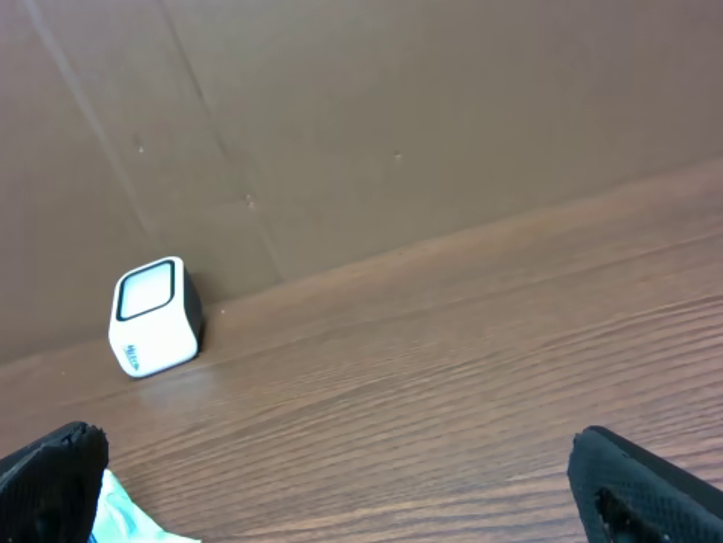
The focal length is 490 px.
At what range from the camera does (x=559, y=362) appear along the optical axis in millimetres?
366

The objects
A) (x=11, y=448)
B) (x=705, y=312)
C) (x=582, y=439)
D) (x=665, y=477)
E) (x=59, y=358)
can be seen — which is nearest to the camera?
(x=665, y=477)

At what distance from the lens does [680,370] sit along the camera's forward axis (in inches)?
12.82

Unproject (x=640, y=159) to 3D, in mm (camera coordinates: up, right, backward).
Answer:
(132, 329, -586)

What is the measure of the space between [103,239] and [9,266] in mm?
155

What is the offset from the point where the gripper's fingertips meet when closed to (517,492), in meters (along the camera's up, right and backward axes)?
(-0.092, 0.093, -0.189)

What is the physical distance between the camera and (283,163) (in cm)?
59.2

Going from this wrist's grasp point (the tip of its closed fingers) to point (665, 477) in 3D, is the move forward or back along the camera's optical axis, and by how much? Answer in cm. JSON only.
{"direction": "back", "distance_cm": 2.3}

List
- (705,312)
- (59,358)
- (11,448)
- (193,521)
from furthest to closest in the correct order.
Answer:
(59,358) → (11,448) → (705,312) → (193,521)

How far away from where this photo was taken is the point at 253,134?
0.578 metres

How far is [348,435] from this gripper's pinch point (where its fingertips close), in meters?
0.285

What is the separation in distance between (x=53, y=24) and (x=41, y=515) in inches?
24.48

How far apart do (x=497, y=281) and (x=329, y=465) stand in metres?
0.251

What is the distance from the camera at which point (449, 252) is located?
0.580m

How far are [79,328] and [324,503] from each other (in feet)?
1.830

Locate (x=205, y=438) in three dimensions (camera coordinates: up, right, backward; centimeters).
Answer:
(-14.3, -13.4, -41.4)

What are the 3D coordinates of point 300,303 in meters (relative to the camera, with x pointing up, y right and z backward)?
(-0.039, -0.074, -0.584)

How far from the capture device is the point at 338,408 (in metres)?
0.396

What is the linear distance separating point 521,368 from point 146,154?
0.493 m

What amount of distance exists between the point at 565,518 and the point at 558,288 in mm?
229

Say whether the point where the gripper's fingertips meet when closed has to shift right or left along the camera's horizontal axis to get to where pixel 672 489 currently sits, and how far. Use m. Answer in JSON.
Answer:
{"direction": "right", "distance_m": 0.047}

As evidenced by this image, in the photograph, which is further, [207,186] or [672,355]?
[207,186]

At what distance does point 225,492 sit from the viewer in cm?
35.2

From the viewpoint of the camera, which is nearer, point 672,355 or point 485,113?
point 672,355

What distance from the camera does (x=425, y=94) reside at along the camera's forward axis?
55.6 centimetres

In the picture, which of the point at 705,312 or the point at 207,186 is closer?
the point at 705,312

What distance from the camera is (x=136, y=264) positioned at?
65.7 cm
